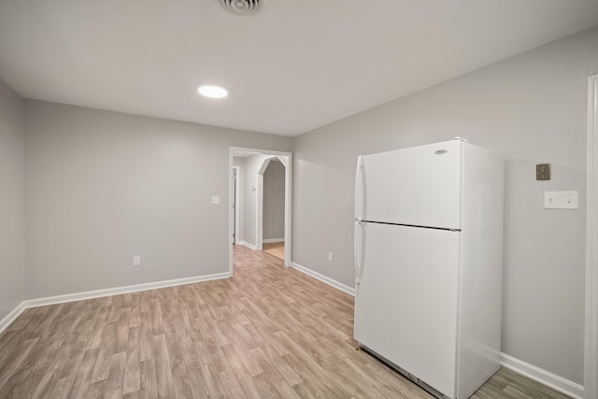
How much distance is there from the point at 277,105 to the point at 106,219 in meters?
2.69

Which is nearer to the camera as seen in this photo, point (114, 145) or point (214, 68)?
point (214, 68)

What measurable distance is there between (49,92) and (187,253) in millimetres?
2495

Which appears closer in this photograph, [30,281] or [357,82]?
[357,82]

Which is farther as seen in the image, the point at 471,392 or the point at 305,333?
the point at 305,333

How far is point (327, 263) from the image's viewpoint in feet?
13.0

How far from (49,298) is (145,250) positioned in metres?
1.09

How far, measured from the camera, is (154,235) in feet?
12.1

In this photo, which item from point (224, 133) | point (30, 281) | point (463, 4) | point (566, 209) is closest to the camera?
point (463, 4)

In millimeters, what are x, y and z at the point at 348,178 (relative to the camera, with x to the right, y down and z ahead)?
(696, -286, 3582)

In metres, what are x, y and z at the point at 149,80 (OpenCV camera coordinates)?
(-1.45, -1.15, 2.49)

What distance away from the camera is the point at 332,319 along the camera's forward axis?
2.80 meters

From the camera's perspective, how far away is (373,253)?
2.14m

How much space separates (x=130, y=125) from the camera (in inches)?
139

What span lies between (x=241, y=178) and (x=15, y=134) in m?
4.57

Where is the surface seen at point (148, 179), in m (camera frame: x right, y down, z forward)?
(-2.13, -0.28, 3.64)

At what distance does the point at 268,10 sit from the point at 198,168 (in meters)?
2.90

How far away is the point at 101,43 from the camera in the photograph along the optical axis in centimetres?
188

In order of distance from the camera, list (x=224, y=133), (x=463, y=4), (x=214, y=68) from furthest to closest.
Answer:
(x=224, y=133)
(x=214, y=68)
(x=463, y=4)

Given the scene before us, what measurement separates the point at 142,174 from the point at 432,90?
3.75 metres

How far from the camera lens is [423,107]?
2648 millimetres

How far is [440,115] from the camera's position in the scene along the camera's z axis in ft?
8.20

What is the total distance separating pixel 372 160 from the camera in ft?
7.11
